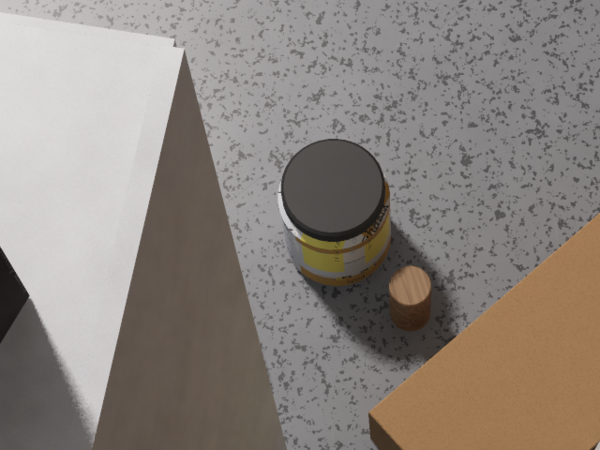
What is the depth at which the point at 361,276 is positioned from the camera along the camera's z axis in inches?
53.07

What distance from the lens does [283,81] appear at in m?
1.418

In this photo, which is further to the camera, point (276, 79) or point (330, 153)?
point (276, 79)

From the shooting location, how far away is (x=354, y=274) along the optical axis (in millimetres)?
1339

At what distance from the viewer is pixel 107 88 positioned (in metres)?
0.712

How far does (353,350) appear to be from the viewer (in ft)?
4.417

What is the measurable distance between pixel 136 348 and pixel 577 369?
59.5 centimetres

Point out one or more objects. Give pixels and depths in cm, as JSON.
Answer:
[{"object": "cylinder", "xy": [410, 298], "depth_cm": 129.4}]

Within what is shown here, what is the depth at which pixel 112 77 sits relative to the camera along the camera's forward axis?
2.340 ft

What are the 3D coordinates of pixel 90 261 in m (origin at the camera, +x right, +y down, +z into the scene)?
(-0.074, 0.013, 0.690)

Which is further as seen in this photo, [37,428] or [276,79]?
[276,79]

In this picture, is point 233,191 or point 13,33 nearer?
point 13,33

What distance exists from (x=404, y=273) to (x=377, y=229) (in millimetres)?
37

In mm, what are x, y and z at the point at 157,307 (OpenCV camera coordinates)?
(-55, 32, 745)

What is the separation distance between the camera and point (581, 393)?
125.3cm

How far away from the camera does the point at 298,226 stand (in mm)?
1276

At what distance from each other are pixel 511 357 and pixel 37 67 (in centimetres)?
61.2

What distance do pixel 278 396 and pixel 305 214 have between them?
142mm
